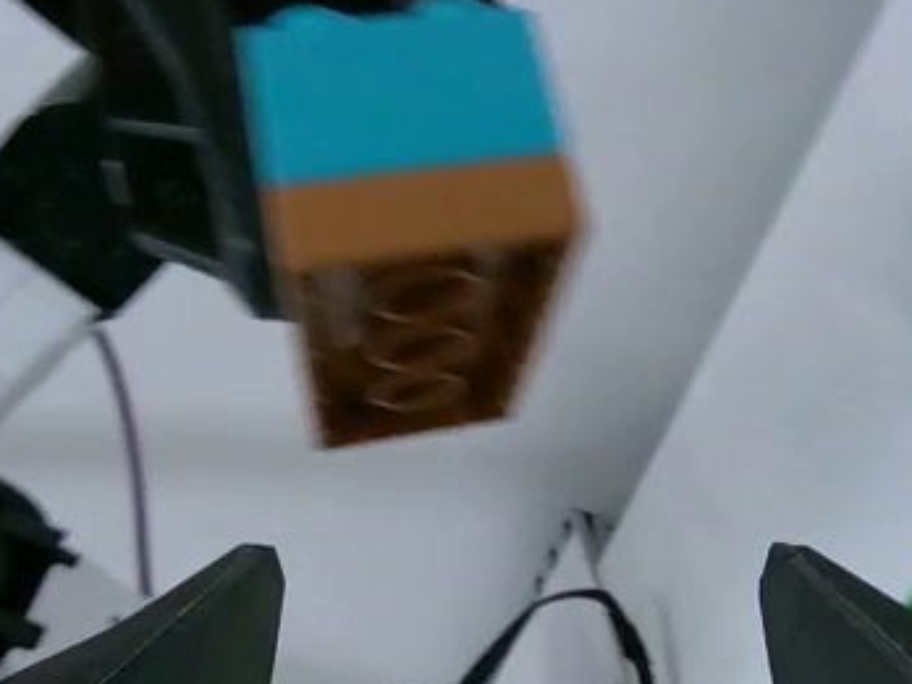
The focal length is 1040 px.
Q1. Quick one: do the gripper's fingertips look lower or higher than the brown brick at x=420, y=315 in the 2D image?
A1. Lower.

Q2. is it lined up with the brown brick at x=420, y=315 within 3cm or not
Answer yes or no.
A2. No.

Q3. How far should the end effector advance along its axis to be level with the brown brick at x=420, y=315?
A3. Approx. 0.3in.

